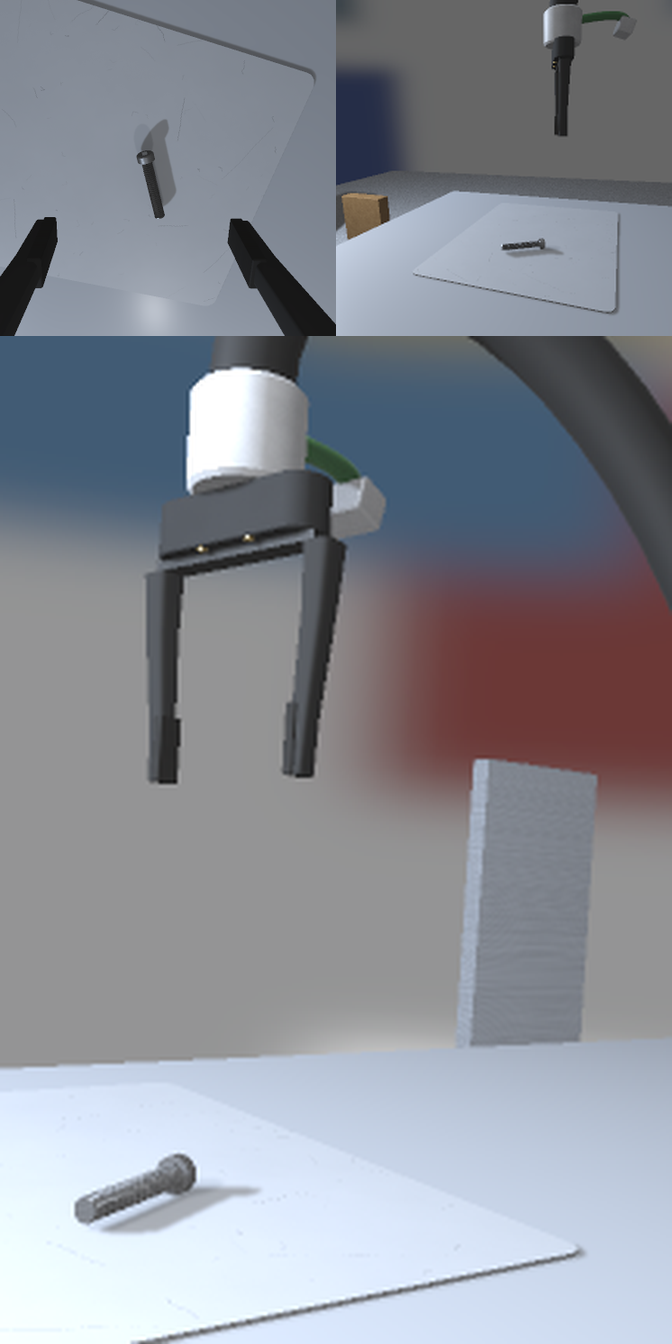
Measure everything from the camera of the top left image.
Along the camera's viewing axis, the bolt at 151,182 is 39 cm out.
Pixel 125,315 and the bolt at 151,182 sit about 20 cm from each other.
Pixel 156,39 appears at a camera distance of 35 cm.
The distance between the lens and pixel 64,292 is 45 cm.
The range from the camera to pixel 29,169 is 38 cm.
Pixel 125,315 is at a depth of 48 cm.
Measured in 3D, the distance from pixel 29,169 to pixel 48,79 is 10 cm.
